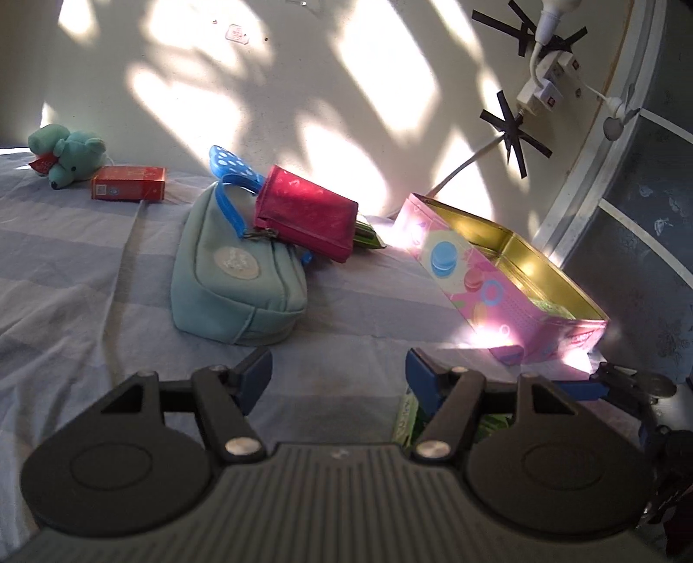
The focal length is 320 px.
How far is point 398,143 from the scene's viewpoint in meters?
0.481

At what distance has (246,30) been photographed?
12.65 inches

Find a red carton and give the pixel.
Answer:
(128, 189)

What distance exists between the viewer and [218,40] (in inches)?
12.58

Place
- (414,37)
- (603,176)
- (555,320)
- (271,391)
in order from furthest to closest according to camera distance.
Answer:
(603,176) → (414,37) → (555,320) → (271,391)

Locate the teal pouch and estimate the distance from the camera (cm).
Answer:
(234,277), 20.2 cm

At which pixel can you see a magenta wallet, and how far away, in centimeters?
(303, 212), 29.7 centimeters

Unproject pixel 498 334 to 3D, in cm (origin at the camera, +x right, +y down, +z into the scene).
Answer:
(16.9, 5.9, 30.6)

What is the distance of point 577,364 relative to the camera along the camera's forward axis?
0.366 metres

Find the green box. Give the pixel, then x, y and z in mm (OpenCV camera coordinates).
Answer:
(405,418), at (45, 92, 196)

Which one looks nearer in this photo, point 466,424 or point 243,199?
point 466,424

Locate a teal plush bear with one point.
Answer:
[65, 156]

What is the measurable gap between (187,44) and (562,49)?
611 mm

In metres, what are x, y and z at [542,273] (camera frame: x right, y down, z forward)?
(0.401, -0.010, 0.544)

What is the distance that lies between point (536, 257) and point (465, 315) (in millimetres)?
339

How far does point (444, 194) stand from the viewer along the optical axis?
56.3 cm

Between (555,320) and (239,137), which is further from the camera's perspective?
(239,137)

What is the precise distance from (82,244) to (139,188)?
0.104m

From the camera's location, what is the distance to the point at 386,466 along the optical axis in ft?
0.179

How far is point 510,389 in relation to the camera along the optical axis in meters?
0.086

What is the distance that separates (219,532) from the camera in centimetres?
3.7

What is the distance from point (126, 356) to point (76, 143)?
0.268 m
